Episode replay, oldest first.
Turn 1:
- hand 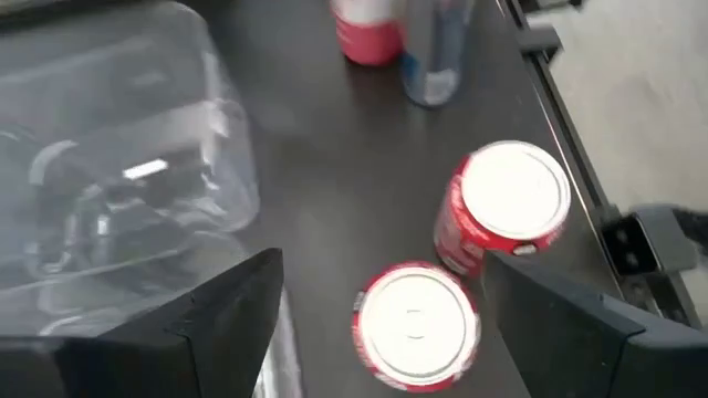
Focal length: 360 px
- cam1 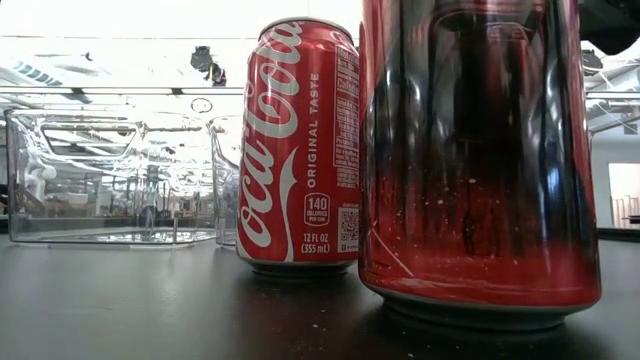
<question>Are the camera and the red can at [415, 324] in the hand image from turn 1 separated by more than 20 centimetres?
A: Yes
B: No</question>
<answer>B: No</answer>
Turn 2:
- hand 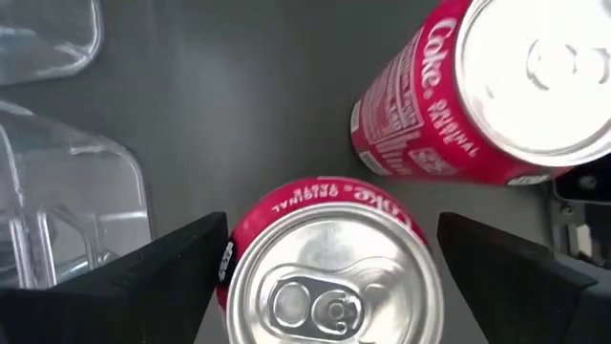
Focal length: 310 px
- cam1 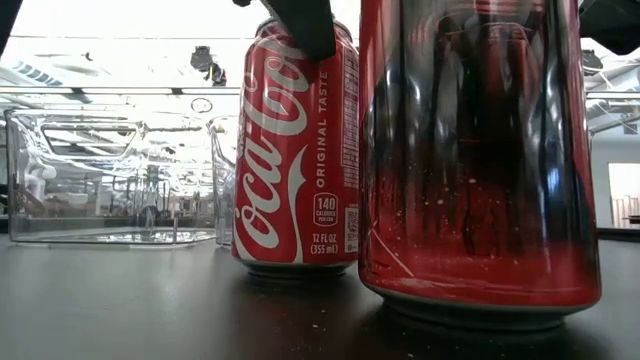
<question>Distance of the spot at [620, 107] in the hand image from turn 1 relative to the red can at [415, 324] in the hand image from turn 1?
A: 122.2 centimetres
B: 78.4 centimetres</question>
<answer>A: 122.2 centimetres</answer>
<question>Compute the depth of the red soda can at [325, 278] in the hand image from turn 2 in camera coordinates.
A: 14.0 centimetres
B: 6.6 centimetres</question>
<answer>B: 6.6 centimetres</answer>
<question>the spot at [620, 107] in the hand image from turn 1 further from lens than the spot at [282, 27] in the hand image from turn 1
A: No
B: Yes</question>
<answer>B: Yes</answer>
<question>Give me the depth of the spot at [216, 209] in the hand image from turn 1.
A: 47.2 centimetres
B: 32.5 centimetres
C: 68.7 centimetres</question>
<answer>B: 32.5 centimetres</answer>
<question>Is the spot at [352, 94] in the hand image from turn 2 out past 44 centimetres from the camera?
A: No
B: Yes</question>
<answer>A: No</answer>
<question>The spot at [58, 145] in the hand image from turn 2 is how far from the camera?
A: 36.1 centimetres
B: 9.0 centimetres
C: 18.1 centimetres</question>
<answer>C: 18.1 centimetres</answer>
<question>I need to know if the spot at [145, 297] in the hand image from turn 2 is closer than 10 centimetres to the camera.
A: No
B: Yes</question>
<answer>B: Yes</answer>
